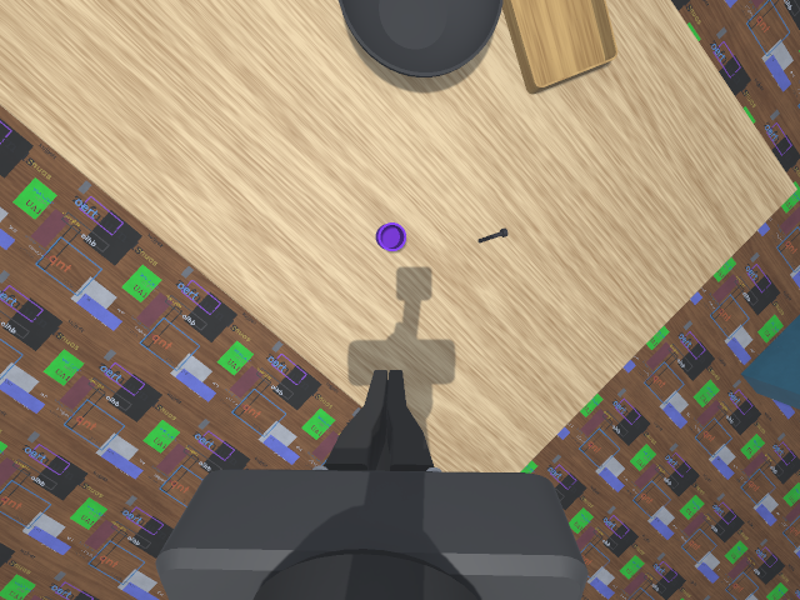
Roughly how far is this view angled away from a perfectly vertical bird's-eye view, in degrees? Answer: 12°.
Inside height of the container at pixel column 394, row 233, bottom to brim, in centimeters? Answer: 3.6cm.
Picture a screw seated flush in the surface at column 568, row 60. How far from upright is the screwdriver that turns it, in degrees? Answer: 0°.
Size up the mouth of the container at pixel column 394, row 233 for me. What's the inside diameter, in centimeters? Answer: 2.8cm.
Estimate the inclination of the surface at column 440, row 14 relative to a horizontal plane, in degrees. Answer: 1°.
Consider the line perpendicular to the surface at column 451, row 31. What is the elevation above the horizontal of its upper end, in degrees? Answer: 56°.
